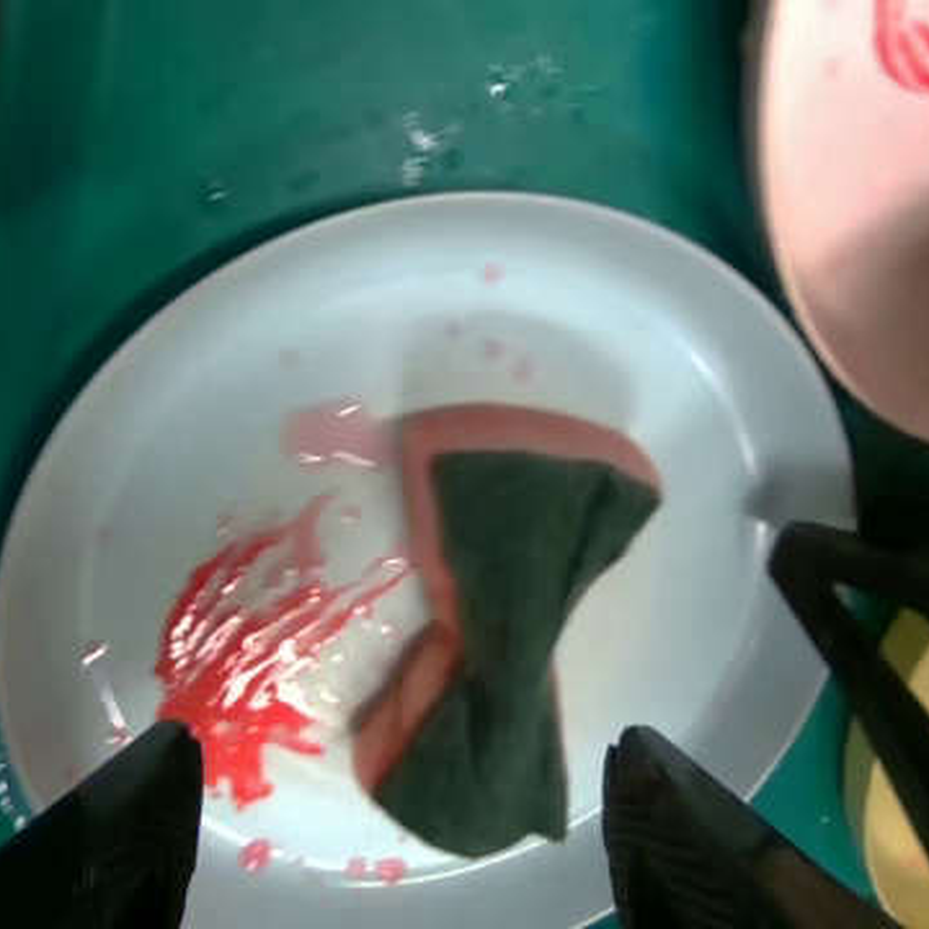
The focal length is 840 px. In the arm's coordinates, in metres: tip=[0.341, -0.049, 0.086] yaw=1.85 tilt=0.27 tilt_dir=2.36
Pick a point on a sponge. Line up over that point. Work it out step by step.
Sponge: pixel (532, 489)
Going straight down, the gripper lands at: (302, 495)
Gap right in the picture ≈ 0.040 m
Gap up in the picture ≈ 0.008 m
Picture right, in the arm's axes = (cos(yaw), sin(yaw)) = (cos(1.85), sin(1.85)) = (-0.276, 0.961)
Picture up, in the arm's axes = (-sin(yaw), cos(yaw)) = (-0.961, -0.276)
Move = gap right * picture right + gap up * picture up = 0.040 * (-0.276, 0.961) + 0.008 * (-0.961, -0.276) = (-0.019, 0.036) m
Target = tip + move = (0.341, -0.049) + (-0.019, 0.036) = (0.322, -0.013) m
Distance to move = sqrt((-0.019)^2 + 0.036^2) = 0.041 m
Lined up to begin with (within 0.02 m)? 0.041 >= 0.02, so no
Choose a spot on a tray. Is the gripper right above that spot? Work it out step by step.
Tray: pixel (199, 125)
Going straight down, the gripper lands at: (302, 495)
Gap right in the picture ≈ -0.017 m
Gap up in the picture ≈ 0.072 m
Picture right, in the arm's axes = (cos(yaw), sin(yaw)) = (cos(1.85), sin(1.85)) = (-0.276, 0.961)
Picture up, in the arm's axes = (-sin(yaw), cos(yaw)) = (-0.961, -0.276)
Move = gap right * picture right + gap up * picture up = -0.017 * (-0.276, 0.961) + 0.072 * (-0.961, -0.276) = (-0.064, -0.036) m
Target = tip + move = (0.341, -0.049) + (-0.064, -0.036) = (0.277, -0.085) m
Distance to move = sqrt((-0.064)^2 + (-0.036)^2) = 0.073 m
Lined up (within 0.02 m)? 0.073 >= 0.02, so no
